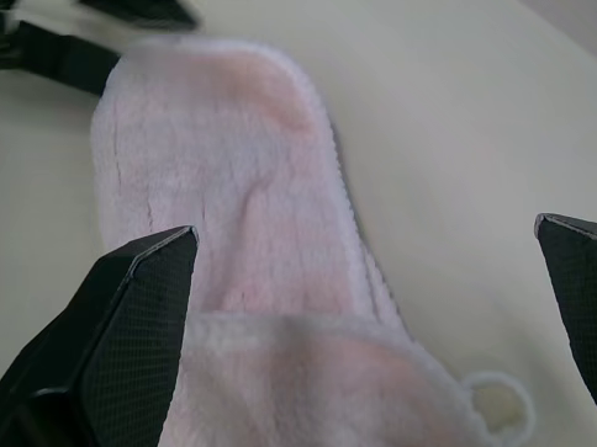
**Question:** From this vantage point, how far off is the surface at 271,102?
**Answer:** 25.8 cm

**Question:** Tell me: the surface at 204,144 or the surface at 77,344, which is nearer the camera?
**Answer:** the surface at 77,344

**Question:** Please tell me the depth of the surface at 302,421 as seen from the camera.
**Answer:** 15.4 cm

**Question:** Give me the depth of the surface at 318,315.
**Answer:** 18.4 cm

